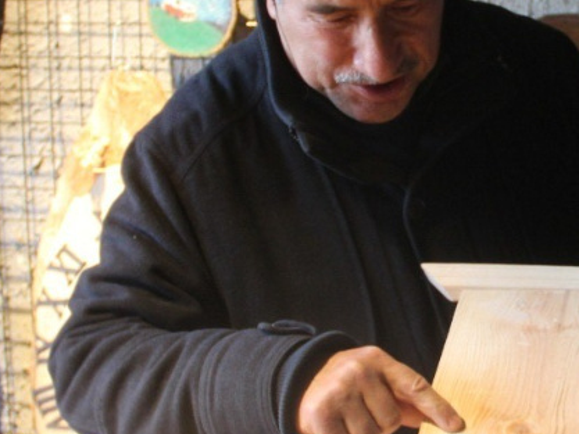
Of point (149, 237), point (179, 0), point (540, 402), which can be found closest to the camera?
point (540, 402)

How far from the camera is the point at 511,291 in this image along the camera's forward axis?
1.19 metres

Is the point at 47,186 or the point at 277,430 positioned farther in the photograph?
the point at 47,186

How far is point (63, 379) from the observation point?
4.46 ft

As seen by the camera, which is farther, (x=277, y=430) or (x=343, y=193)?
(x=343, y=193)

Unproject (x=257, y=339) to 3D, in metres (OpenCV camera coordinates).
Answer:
(-0.03, 0.11, 1.18)

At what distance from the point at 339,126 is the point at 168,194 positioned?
20 cm

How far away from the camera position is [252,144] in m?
1.47

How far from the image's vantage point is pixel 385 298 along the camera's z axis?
1.47m

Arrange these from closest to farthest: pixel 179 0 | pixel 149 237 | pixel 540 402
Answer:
pixel 540 402, pixel 149 237, pixel 179 0

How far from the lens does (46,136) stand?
2.67 metres

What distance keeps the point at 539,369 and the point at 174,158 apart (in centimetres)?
54

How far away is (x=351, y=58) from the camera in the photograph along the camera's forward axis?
4.33 feet

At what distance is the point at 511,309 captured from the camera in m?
1.16

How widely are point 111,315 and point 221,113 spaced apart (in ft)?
0.88

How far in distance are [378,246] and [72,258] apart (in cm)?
124

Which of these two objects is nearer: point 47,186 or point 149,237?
point 149,237

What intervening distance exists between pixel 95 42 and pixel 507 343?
5.45ft

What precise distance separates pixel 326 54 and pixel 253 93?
0.18 meters

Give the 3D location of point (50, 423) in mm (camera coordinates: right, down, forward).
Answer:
(-472, 415, 2636)

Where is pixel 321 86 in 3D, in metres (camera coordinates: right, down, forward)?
(0.04, -0.14, 1.36)

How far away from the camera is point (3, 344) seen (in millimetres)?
2759

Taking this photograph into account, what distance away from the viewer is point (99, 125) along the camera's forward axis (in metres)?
2.56
